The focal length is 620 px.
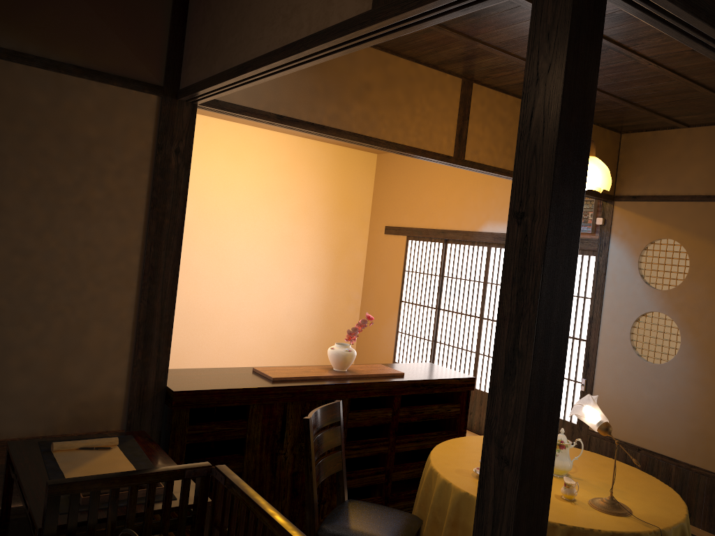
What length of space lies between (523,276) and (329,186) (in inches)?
264

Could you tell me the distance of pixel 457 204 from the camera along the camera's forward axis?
6964 mm

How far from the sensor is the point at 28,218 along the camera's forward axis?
110 inches

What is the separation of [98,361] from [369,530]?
1532mm

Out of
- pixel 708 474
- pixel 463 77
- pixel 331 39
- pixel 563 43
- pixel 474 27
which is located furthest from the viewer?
pixel 708 474

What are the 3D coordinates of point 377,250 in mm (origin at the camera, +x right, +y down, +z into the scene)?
(260, 11, 8098)

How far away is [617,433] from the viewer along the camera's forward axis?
519 cm

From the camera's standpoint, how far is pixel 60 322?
9.55ft

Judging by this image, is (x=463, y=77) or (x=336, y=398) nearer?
(x=336, y=398)

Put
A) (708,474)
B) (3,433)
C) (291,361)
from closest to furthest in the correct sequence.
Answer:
(3,433) → (708,474) → (291,361)

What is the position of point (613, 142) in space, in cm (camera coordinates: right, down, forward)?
(221, -93, 534)

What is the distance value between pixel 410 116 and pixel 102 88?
6.25 ft

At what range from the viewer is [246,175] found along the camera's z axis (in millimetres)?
7221

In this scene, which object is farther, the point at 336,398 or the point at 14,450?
the point at 336,398

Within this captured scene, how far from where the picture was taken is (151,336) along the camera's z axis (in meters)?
3.15

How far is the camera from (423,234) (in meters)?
7.38

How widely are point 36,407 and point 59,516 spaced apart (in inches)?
36.5

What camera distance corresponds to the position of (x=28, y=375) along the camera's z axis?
2849mm

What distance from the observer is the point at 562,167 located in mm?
1239

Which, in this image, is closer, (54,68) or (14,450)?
(14,450)

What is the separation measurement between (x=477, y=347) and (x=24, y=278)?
189 inches

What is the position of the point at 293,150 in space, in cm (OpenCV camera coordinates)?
(-78, -122, 755)

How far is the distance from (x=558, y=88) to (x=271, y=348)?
6.67 m
